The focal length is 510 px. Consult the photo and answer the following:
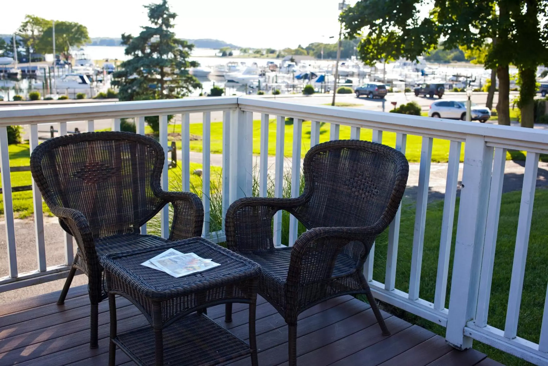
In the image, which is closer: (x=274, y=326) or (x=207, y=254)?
(x=207, y=254)

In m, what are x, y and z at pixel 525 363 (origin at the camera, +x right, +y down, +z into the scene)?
(1.43, 1.03, 2.93)

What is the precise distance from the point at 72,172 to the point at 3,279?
28.7 inches

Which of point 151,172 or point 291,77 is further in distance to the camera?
point 291,77

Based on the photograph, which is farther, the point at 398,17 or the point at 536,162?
the point at 398,17

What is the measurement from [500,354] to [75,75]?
1825 inches

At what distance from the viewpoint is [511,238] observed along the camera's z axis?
206 inches

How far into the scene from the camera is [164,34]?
20781 millimetres

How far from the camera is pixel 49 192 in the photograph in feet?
8.02

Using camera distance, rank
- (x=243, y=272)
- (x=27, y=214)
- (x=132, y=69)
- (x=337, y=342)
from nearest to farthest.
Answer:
1. (x=243, y=272)
2. (x=337, y=342)
3. (x=27, y=214)
4. (x=132, y=69)

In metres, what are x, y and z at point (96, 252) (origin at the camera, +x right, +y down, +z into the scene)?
(-0.79, 0.31, 2.28)

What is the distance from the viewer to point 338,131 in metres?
2.92

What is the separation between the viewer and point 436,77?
64562mm

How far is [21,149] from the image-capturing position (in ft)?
43.5

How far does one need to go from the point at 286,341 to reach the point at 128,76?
66.6 feet

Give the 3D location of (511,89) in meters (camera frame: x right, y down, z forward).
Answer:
(13.39, -5.29, 29.02)

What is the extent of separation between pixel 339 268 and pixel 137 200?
1167mm

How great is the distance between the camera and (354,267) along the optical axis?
241 cm

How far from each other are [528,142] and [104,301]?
225 centimetres

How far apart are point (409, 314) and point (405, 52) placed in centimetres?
982

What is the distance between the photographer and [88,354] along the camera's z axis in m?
2.27

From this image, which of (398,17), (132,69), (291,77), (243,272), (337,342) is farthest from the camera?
(291,77)

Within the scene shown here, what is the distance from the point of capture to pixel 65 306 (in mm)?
2721
